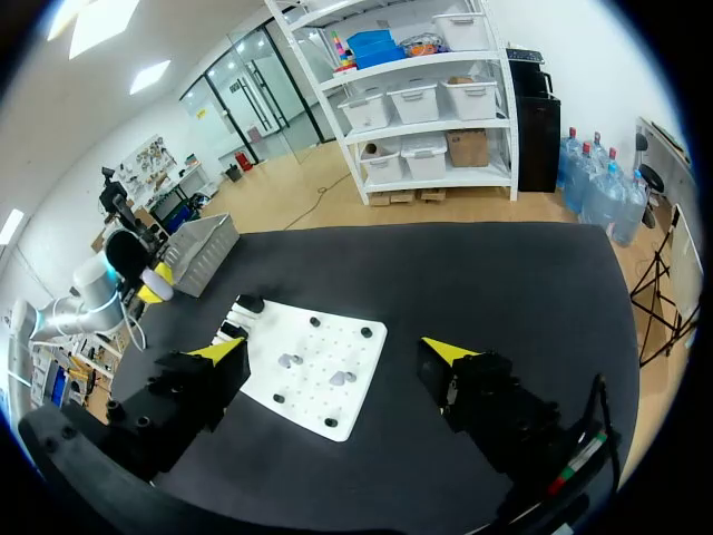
What is the depth value of the point at <350, 295>?
A: 9in
B: 14in
B
The point at <439, 225> closer than the point at <488, 126>?
A: No
B: Yes
B
How far into the scene is the point at <296, 113>, counting from the camera?
A: 383in
B: 216in
C: 122in
C
Relative to the camera, is the point at <263, 294> farther off than the point at <492, 208>?
A: No
B: Yes
A
